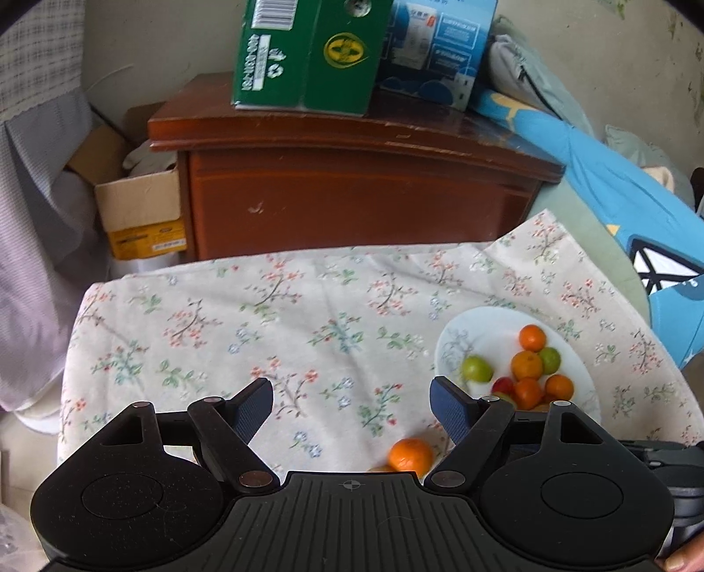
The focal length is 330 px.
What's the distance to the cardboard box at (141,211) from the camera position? 36.1 cm
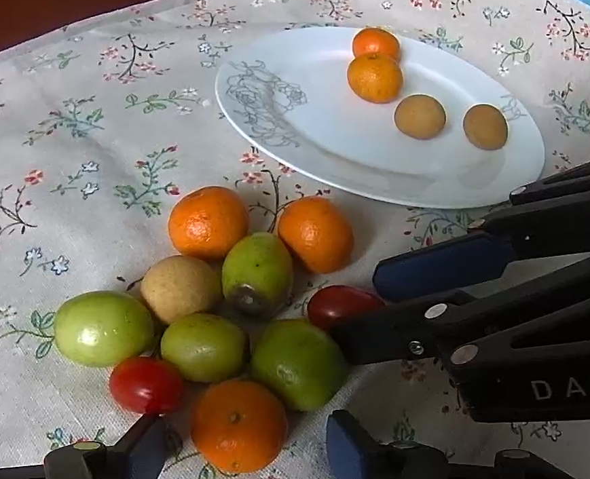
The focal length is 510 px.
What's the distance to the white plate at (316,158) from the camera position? 25.1 cm
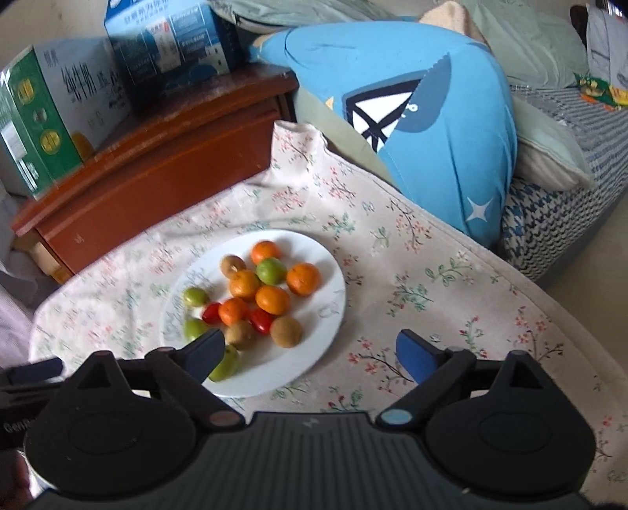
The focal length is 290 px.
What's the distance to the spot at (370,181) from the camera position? 27.1 cm
